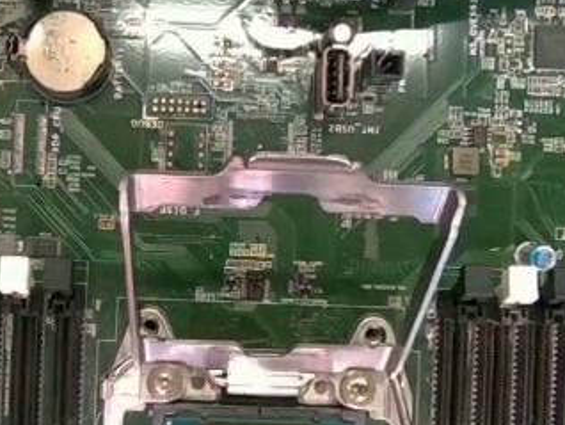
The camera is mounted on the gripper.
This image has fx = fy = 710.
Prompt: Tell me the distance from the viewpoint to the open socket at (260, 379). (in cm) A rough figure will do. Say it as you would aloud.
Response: Seventeen centimetres.

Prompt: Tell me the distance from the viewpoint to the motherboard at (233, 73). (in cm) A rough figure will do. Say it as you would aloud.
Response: Eighteen centimetres.

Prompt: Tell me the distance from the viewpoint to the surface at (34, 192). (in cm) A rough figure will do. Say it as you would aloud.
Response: Seventeen centimetres.

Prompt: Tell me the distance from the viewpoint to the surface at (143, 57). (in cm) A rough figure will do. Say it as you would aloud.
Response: Eighteen centimetres.

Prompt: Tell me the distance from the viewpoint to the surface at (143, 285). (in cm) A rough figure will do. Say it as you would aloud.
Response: Seventeen centimetres.

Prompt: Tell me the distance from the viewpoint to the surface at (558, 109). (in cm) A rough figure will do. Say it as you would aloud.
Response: Nineteen centimetres.

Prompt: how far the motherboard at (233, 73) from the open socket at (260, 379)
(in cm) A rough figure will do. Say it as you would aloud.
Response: Eight centimetres.

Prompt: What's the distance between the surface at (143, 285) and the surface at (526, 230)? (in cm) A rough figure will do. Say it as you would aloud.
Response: Ten centimetres.

